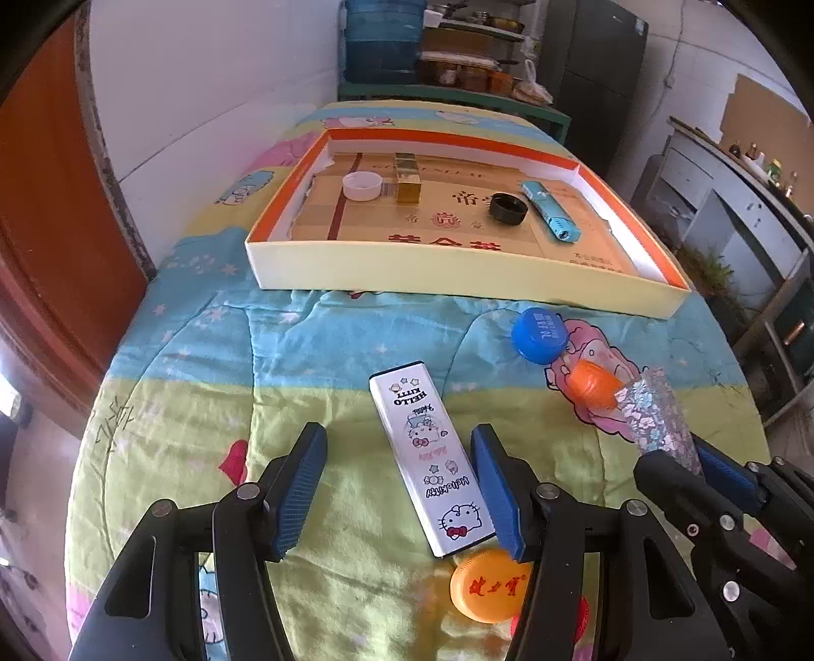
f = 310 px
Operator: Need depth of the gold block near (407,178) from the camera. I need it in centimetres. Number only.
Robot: 21.2
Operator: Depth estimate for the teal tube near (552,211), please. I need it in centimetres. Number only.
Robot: 22.3
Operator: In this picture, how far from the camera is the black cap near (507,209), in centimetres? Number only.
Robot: 22.8
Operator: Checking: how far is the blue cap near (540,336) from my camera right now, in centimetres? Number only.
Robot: 14.6
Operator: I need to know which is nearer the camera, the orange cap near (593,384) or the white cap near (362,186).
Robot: orange cap
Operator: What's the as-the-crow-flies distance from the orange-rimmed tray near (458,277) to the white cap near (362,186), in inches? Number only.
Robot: 4.7
